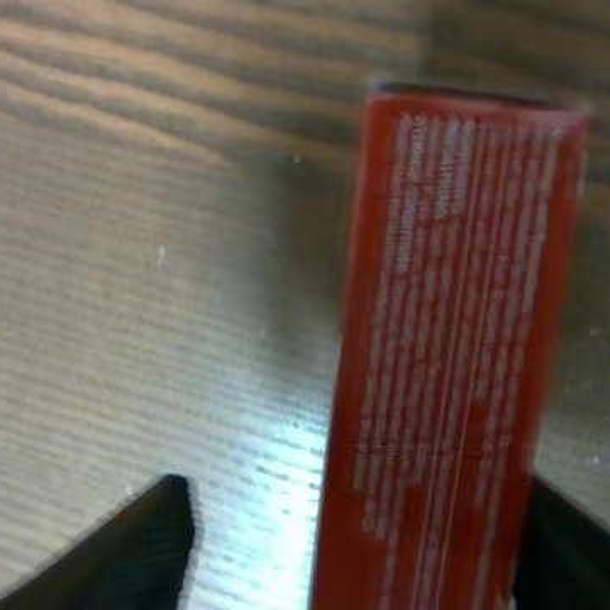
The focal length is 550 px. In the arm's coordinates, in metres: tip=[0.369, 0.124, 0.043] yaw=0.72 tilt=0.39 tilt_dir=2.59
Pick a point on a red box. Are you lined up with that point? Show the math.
Red box: at (473, 155)
Spot straight below the gripper: (331, 501)
Gap right in the image ≈ 0.020 m
Gap up in the image ≈ 0.054 m
Image right, in the arm's axes = (cos(yaw), sin(yaw)) = (cos(0.72), sin(0.72)) = (0.752, 0.659)
Image up, in the arm's axes = (-sin(yaw), cos(yaw)) = (-0.659, 0.752)
Move = gap right · image right + gap up · image up = 0.020 · (0.752, 0.659) + 0.054 · (-0.659, 0.752) = (-0.021, 0.054) m
New position = tip + move = (0.369, 0.124) + (-0.021, 0.054) = (0.348, 0.178) m
Distance to move = √((-0.021)² + 0.054²) = 0.058 m
Lined up (within 0.02 m)? 0.058 ≥ 0.02, so no
